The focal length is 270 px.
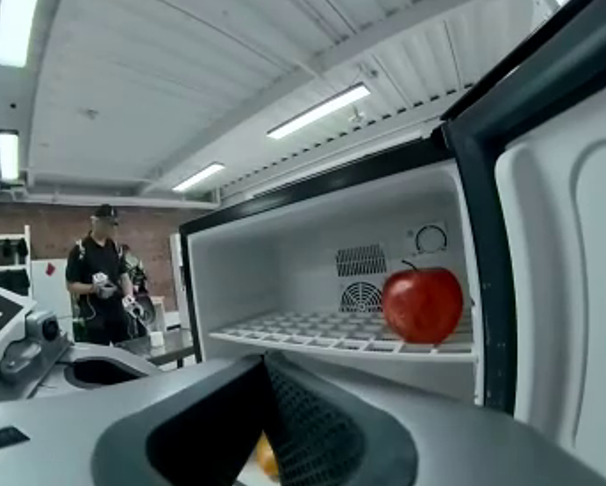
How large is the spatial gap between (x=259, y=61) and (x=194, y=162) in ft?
6.234

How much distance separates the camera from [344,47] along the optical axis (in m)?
2.010

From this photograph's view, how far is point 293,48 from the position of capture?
2.011 meters

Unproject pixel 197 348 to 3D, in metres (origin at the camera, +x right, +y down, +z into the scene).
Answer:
(-0.164, 0.171, 0.394)

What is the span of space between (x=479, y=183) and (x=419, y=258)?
0.283 meters

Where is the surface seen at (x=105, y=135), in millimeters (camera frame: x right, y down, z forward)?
(-2324, -1256, 2502)

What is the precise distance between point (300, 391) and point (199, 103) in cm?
307.1

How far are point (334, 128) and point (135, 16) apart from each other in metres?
2.786

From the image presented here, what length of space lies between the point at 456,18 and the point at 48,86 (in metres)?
3.491

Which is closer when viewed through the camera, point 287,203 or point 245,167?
point 287,203

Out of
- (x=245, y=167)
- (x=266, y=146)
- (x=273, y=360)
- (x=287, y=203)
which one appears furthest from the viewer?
(x=245, y=167)

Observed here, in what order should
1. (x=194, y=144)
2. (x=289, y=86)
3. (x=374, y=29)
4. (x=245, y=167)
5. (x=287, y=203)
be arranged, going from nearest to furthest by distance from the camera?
1. (x=287, y=203)
2. (x=374, y=29)
3. (x=289, y=86)
4. (x=194, y=144)
5. (x=245, y=167)

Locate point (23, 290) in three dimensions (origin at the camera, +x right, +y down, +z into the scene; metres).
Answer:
(-3.465, 0.690, 2.315)

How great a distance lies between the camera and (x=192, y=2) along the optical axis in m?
1.298

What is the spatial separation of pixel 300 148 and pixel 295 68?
5.517 feet

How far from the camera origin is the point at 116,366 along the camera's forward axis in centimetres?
17.6

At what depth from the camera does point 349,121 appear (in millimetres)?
3444

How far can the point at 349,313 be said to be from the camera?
1.409 ft

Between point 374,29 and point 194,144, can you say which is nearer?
point 374,29

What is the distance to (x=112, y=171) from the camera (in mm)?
3306

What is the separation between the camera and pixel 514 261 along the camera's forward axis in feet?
0.371

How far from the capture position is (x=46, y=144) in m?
2.195

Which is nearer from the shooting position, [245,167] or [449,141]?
[449,141]
